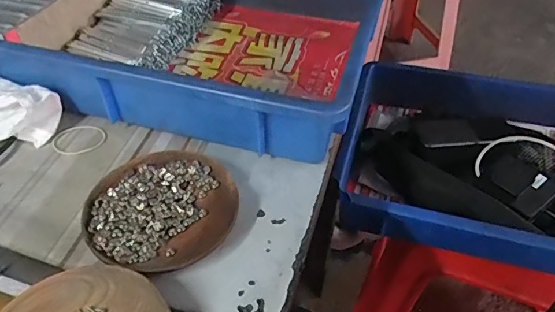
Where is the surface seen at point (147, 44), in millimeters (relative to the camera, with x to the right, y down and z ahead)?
(-138, -118, 474)

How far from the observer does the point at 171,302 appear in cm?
30.9

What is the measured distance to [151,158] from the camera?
0.386 meters

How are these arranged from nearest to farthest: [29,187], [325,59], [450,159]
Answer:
[29,187] → [325,59] → [450,159]

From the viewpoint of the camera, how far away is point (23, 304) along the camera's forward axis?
0.954 feet

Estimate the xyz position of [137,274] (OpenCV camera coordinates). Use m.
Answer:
(-0.093, 0.079, 0.297)

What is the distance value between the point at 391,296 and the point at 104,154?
0.502m

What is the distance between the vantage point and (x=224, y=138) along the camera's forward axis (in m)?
0.407

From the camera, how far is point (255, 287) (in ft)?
1.034

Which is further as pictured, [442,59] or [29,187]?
[442,59]

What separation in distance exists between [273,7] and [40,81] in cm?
31.0

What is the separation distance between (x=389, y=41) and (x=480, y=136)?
134.9cm

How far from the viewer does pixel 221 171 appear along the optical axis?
0.376 metres

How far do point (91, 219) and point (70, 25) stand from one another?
0.833 feet

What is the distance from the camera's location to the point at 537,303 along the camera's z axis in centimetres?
55.4

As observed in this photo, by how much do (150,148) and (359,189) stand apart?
30.0 centimetres

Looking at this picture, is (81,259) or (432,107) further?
(432,107)

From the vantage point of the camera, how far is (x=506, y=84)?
2.146 ft

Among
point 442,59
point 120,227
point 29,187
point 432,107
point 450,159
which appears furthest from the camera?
point 442,59

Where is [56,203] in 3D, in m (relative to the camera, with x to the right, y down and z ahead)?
(-0.182, 0.039, 0.368)

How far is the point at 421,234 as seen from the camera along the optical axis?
1.687 feet

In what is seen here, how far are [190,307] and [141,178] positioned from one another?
4.61 inches

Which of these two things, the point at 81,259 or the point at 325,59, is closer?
the point at 81,259
